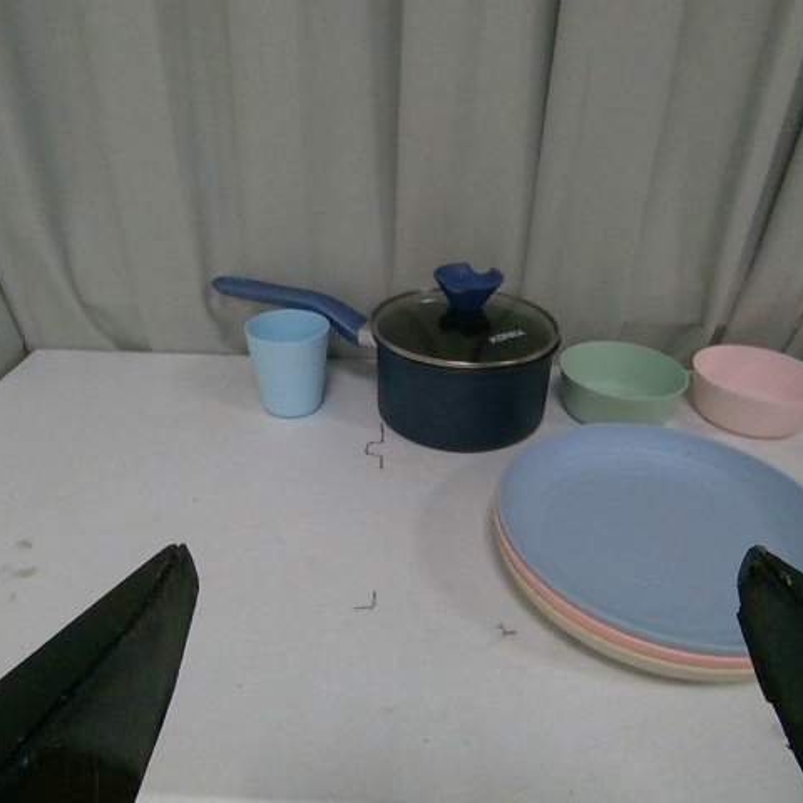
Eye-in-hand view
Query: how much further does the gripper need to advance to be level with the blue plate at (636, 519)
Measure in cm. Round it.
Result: 31
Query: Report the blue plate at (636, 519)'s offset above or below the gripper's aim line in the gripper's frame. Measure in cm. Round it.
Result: 24 down
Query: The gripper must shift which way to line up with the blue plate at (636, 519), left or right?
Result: right
